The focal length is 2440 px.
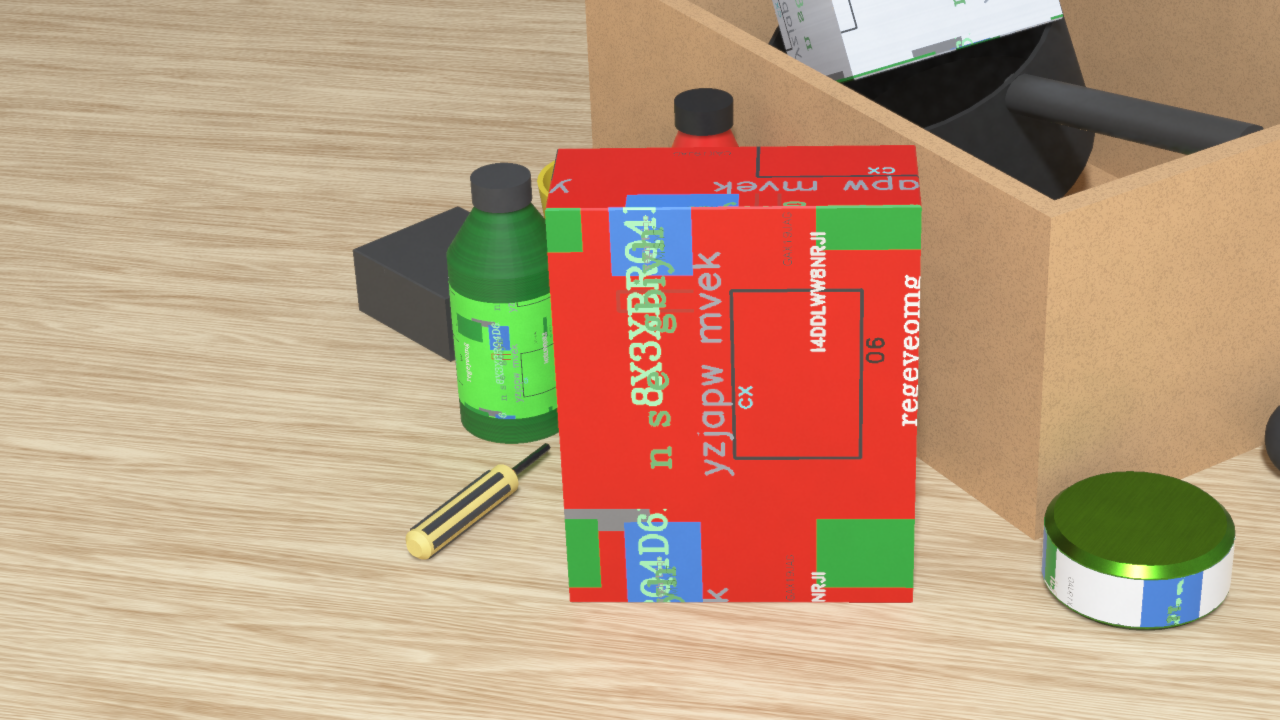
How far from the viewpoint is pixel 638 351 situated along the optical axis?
1051mm

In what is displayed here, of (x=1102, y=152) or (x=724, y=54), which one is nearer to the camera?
(x=724, y=54)

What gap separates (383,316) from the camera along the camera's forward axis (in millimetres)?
1352

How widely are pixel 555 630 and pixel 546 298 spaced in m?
0.186

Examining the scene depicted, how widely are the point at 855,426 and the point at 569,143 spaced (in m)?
0.536

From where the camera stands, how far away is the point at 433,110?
1607 millimetres

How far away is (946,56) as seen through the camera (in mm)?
1459

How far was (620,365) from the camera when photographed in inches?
41.54

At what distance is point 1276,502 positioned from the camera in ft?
3.838

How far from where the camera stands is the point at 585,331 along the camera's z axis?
1048 millimetres

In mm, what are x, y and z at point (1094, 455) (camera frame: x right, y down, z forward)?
(214, 45, 1147)

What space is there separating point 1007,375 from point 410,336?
0.363m

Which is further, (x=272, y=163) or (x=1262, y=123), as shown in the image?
(x=272, y=163)

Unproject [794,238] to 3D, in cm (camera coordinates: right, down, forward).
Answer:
(6.5, -5.1, 102.0)

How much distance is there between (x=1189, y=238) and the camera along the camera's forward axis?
1.120 metres

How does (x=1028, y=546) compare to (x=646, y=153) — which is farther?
(x=1028, y=546)

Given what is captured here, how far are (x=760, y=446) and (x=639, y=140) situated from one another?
0.342m
